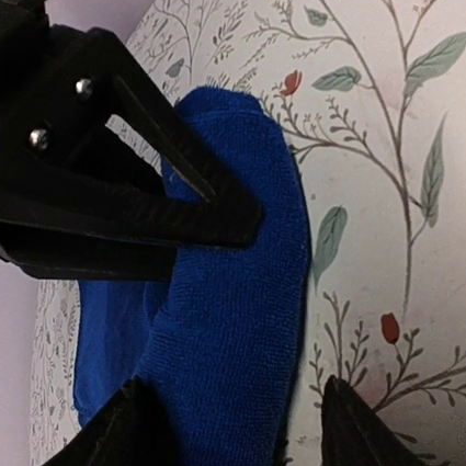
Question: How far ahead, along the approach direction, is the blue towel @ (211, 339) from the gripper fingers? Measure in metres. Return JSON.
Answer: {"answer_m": 0.011}

